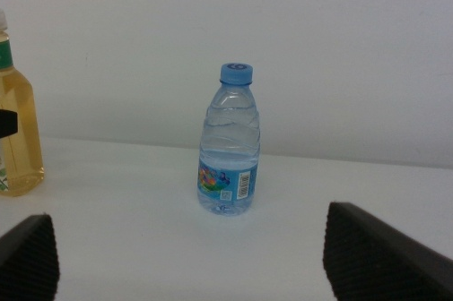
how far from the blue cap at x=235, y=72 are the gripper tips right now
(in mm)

327 millimeters

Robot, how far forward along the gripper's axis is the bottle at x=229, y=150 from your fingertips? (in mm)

308 millimeters

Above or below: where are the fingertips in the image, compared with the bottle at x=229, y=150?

below

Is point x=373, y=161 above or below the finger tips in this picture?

above

